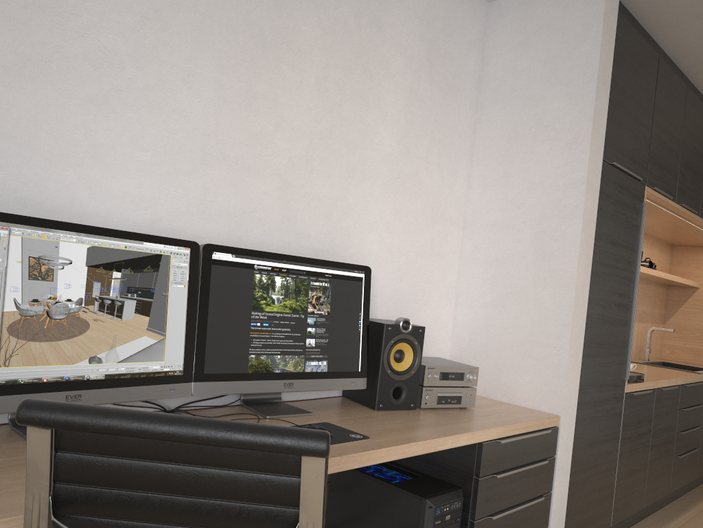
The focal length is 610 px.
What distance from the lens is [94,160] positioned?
1.70m

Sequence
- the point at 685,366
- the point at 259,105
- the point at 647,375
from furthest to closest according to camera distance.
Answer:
the point at 685,366, the point at 647,375, the point at 259,105

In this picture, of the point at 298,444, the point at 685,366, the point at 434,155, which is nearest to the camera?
the point at 298,444

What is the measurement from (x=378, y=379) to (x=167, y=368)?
834mm

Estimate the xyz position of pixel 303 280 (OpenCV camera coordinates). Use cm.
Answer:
(-17, 6, 211)

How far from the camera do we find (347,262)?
246 centimetres

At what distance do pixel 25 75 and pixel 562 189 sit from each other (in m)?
2.12

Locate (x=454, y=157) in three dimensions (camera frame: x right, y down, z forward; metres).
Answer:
(0.50, -0.52, 2.96)

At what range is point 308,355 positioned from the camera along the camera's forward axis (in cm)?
211

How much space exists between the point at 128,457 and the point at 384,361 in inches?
55.9

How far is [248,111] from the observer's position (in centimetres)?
206

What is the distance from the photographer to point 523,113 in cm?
289

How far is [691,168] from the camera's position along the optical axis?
3757 millimetres

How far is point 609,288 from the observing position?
2.92 m

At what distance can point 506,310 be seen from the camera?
2.84m

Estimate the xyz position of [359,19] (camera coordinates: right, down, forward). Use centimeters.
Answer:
(3, -97, 242)

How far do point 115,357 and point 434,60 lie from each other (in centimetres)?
195

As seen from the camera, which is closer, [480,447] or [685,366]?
[480,447]

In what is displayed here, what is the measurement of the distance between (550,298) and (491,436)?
781 mm

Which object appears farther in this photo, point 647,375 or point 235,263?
point 647,375

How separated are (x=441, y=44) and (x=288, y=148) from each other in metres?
1.08

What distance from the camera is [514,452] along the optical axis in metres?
2.34

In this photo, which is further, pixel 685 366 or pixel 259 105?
pixel 685 366
